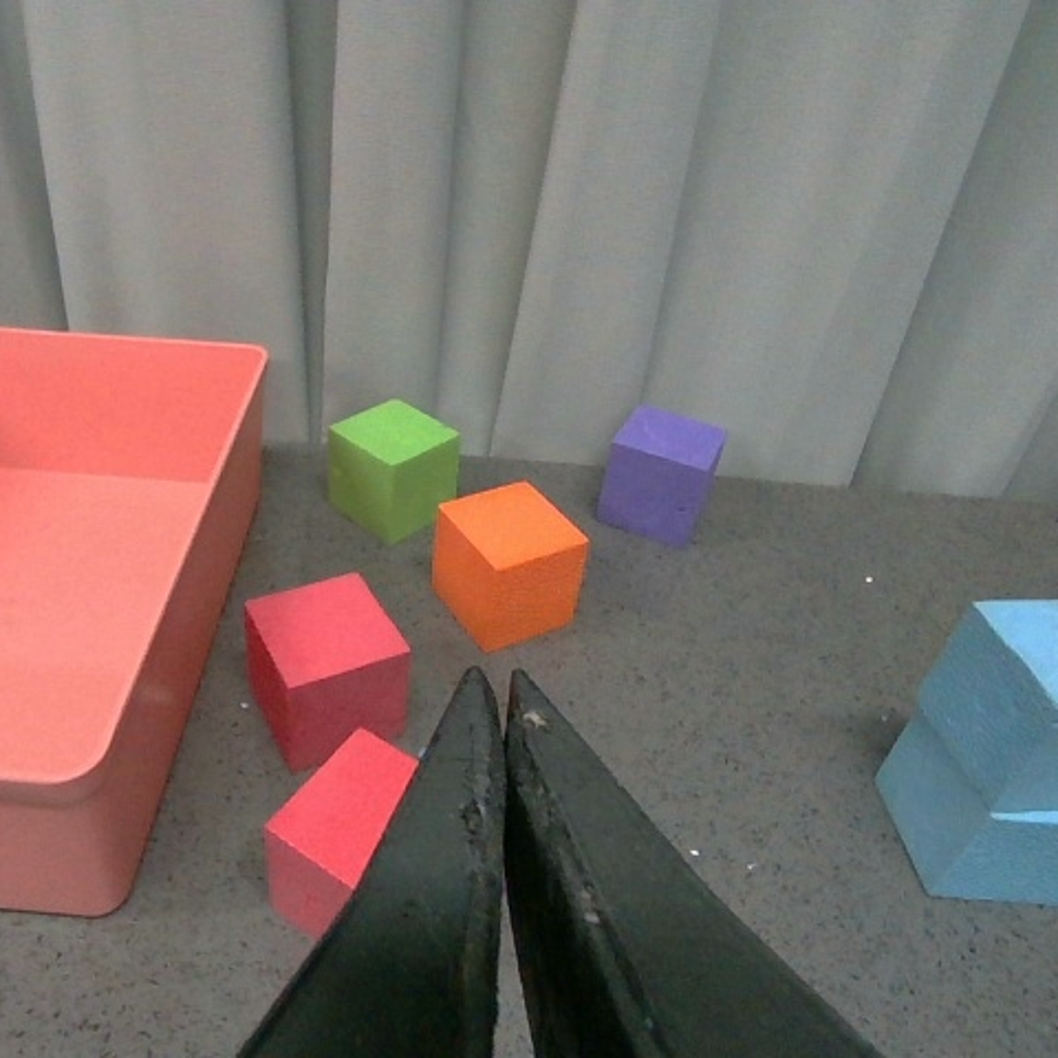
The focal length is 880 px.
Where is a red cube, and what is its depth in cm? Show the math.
Position in the image: (342, 825)
Edges: (280, 911), (377, 736)
Size in pixels = sqrt((377 - 280)^2 + (911 - 736)^2) = 200 px
True size: about 7.8 cm
Depth = focal length * true size / size in pixels = 880 * 7.8 / 200 = 34.3 cm
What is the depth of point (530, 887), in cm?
8.1
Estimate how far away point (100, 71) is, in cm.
52.2
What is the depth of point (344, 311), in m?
0.594
